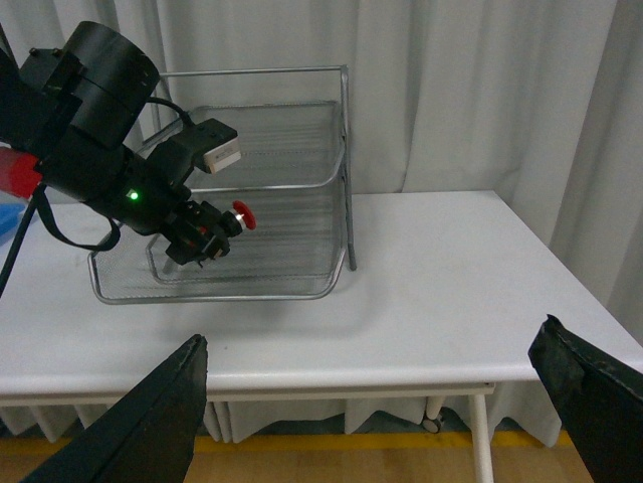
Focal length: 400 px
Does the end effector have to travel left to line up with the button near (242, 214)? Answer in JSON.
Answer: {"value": true}
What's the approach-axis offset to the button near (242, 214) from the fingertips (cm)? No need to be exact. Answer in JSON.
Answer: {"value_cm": 30}
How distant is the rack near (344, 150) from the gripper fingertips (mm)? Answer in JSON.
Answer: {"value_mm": 416}
